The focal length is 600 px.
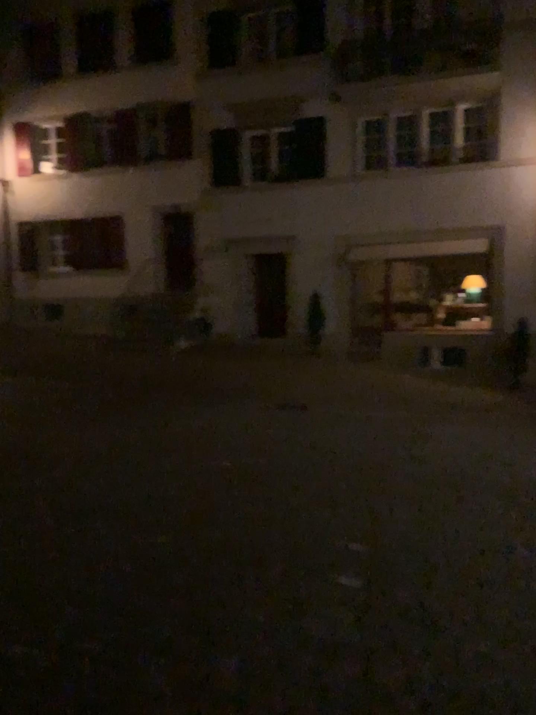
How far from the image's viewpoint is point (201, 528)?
3.97 metres

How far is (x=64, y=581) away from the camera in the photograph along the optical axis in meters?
3.17

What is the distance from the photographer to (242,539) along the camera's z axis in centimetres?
383

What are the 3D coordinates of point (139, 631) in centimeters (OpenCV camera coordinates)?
(-58, 128, 274)

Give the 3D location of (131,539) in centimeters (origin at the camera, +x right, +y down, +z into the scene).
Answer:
(-84, 117, 372)

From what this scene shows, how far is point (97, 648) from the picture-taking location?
261cm

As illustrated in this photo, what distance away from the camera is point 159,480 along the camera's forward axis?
4812mm

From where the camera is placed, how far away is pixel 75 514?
4.03 m

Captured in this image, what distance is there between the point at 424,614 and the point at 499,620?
38cm

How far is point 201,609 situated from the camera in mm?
2959

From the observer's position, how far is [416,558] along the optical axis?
12.0ft

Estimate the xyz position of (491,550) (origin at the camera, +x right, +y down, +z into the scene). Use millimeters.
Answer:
(1440, 1286, 3865)

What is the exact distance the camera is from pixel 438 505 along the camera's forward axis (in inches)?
181

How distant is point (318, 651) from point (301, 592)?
0.52 m
